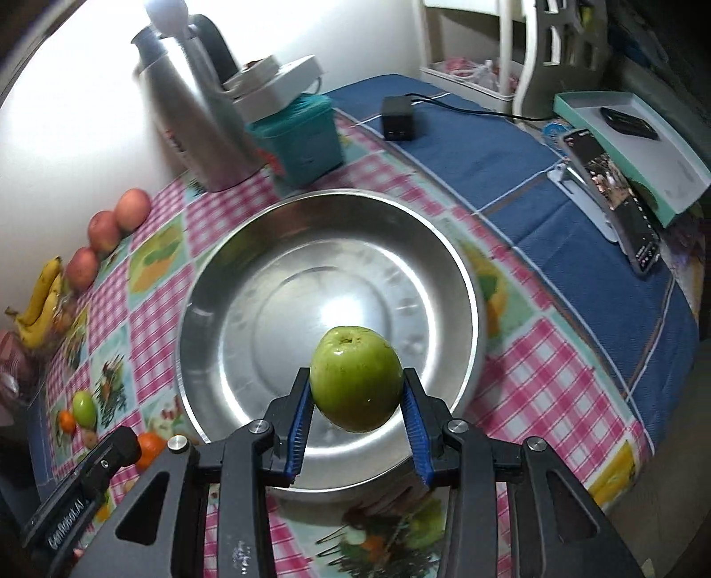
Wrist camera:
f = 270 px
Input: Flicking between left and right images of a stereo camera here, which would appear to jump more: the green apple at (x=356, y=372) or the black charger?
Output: the green apple
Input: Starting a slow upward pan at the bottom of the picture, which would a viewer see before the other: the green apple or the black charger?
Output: the green apple
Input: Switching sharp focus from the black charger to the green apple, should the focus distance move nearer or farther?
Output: nearer
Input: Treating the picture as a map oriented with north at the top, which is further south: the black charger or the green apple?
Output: the green apple
